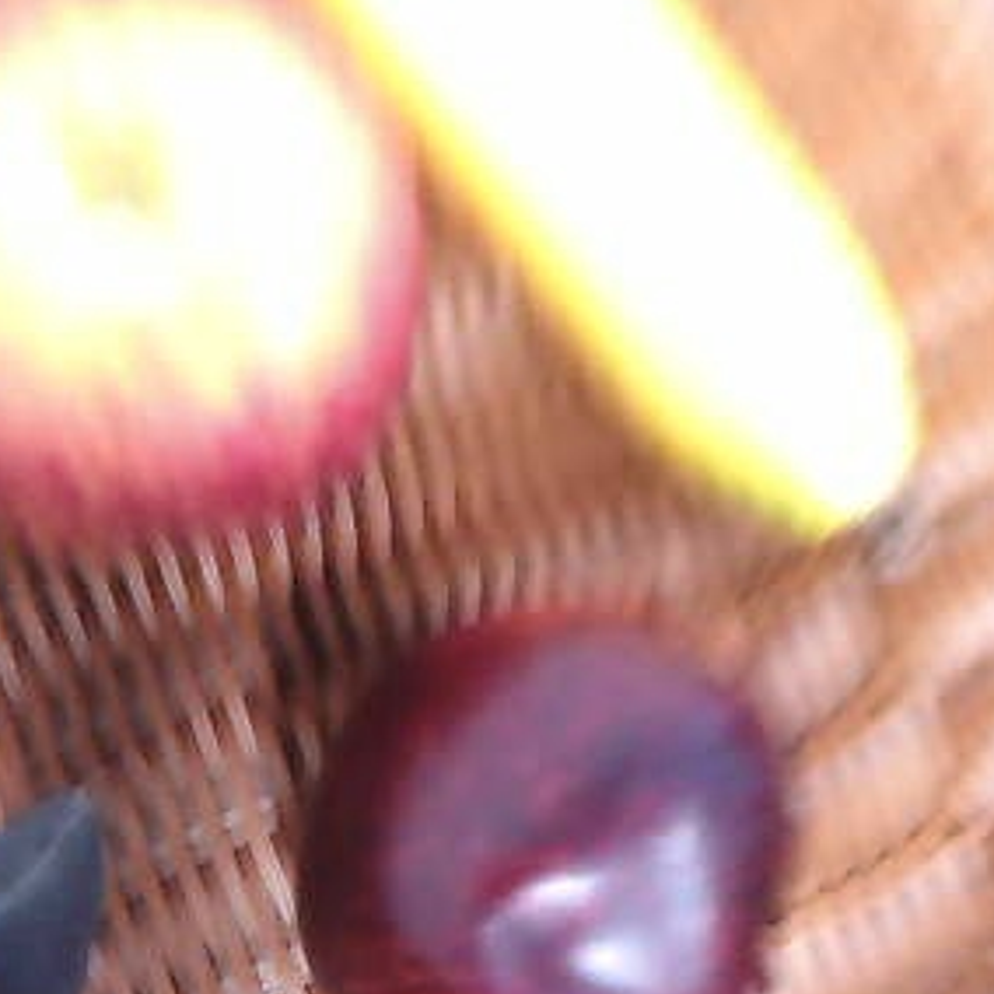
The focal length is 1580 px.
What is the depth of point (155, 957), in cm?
22.5
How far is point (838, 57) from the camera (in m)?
0.234
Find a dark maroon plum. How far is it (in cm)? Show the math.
Location: (547, 820)
Opposite edges: (310, 827), (774, 893)
Apparent span = √((774 − 310)² + (893 − 827)²) = 469 px
Physical span ≈ 5.7 cm
Depth = focal length × physical span ÷ apparent span = 1580 × 5.7 ÷ 469 = 19.2 cm
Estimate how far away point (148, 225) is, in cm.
18.2
